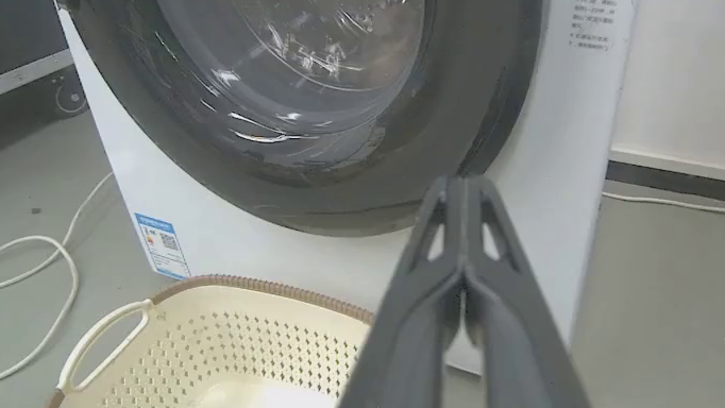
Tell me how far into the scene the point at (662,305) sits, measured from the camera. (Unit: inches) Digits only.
28.8

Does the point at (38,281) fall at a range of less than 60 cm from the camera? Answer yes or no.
no

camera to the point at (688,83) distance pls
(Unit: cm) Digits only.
81.9

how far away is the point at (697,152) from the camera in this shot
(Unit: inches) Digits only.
34.4

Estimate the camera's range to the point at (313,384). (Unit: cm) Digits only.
66.8

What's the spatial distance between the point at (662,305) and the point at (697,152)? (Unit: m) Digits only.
0.333

